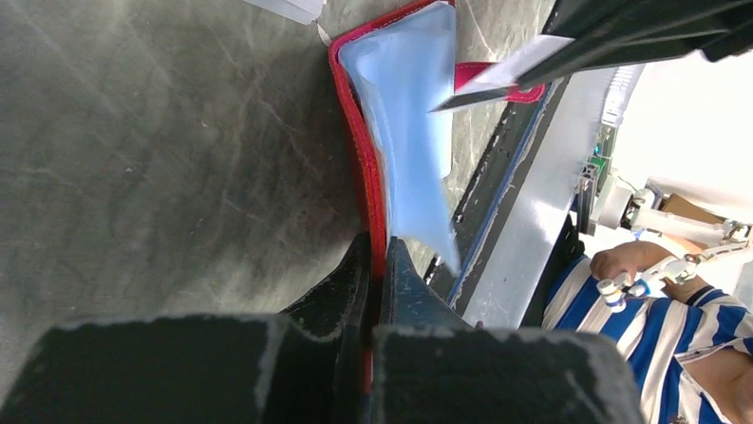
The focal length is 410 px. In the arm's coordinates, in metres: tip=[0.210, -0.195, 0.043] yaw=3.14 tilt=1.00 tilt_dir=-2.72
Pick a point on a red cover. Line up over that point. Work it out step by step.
Red cover: at (373, 190)
Spot straight below the gripper: (309, 211)
Gap right in the picture ~ -0.014 m, ignoring height (the point only appears right of the landing spot because of the viewpoint)
Gap up in the picture ~ 0.033 m
Picture right, in the arm's axes = (cos(yaw), sin(yaw)) = (cos(3.14), sin(3.14)) = (-1.000, 0.002)
Picture up, in the arm's axes = (-sin(yaw), cos(yaw)) = (-0.002, -1.000)
Move = gap right * picture right + gap up * picture up = -0.014 * (-1.000, 0.002) + 0.033 * (-0.002, -1.000) = (0.014, -0.033) m
Target = tip + move = (0.210, -0.195) + (0.014, -0.033) = (0.224, -0.228) m
Distance to move = sqrt(0.014**2 + (-0.033)**2) = 0.036 m
Lined up before the move (within 0.02 m)? 0.036 >= 0.02, so no
